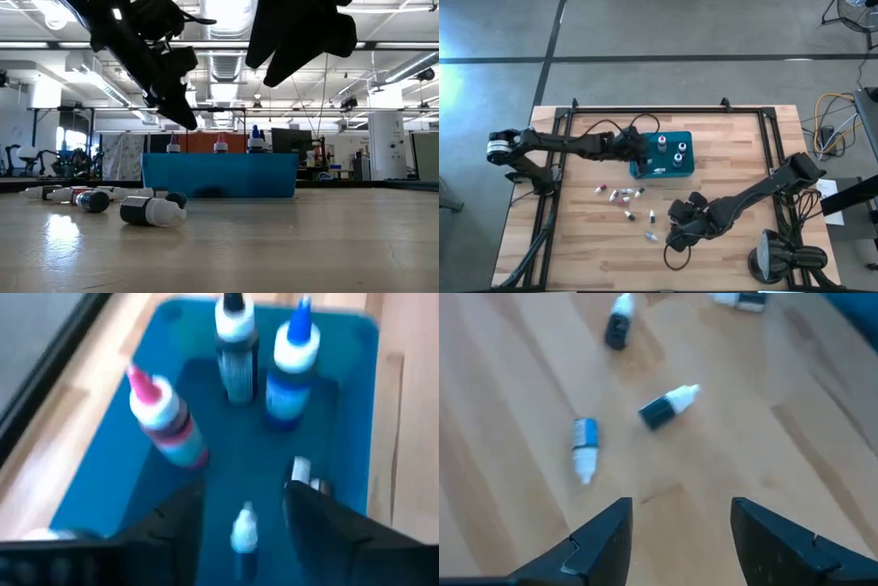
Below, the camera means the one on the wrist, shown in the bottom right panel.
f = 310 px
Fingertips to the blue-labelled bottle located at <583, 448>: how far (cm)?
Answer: about 13.5 centimetres
